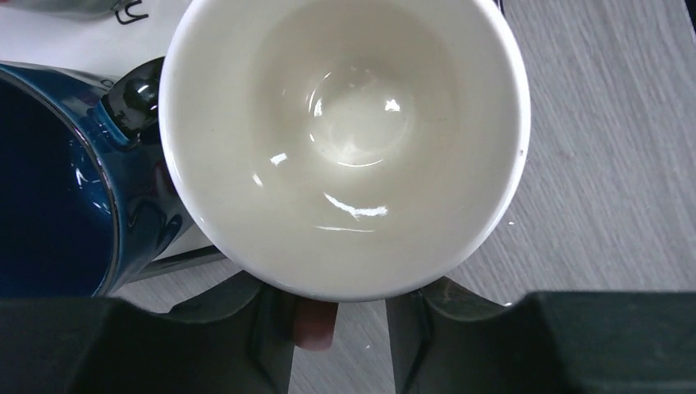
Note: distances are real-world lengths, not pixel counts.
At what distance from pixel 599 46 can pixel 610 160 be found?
0.056 meters

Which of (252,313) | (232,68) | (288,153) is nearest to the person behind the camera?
(252,313)

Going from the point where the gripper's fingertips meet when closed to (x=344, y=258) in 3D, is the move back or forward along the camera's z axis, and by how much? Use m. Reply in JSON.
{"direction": "back", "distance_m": 0.056}

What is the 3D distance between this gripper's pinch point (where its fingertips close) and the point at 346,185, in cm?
3.9

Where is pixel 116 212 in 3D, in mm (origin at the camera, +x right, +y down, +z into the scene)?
(-71, 4, 107)

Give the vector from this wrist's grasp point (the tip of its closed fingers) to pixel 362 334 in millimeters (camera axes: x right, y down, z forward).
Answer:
(11, 64, 66)

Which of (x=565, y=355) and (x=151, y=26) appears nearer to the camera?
(x=565, y=355)

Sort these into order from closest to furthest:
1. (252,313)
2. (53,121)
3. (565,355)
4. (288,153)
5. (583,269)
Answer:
(565,355)
(252,313)
(288,153)
(53,121)
(583,269)

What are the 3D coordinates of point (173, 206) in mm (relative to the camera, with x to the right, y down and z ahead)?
(-69, 3, 139)

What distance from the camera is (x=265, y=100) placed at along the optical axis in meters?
0.107

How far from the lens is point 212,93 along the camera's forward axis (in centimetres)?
9.1

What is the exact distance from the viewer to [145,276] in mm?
210

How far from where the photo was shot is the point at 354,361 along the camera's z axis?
0.222 meters

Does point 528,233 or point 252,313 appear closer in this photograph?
point 252,313

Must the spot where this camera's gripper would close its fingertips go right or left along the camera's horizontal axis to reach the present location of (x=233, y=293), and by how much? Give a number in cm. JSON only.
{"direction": "left", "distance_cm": 2.4}

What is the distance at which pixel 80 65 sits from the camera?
18.0 cm

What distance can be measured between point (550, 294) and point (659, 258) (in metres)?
0.217

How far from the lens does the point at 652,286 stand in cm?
19.4

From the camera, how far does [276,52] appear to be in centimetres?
10.2

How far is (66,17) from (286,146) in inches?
5.93

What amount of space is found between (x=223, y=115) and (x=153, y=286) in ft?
0.549

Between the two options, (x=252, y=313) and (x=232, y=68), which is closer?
(x=252, y=313)

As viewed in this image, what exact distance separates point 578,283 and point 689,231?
6.0 cm

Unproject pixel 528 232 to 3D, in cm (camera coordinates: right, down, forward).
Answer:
(9.8, 1.8, 19.1)

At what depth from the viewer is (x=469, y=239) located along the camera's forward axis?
0.084 meters

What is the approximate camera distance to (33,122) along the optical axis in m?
0.155

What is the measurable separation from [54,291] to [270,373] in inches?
4.19
